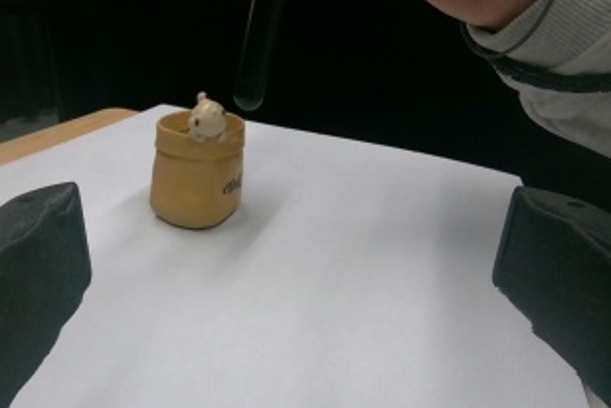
So how long's the pot in centimeters? -> Approximately 10.3 cm
Do you know how wide the pot is in centimeters? -> Approximately 6.9 cm
In this picture, how far from the camera is the pot in centimeters? -> Approximately 32.5 cm
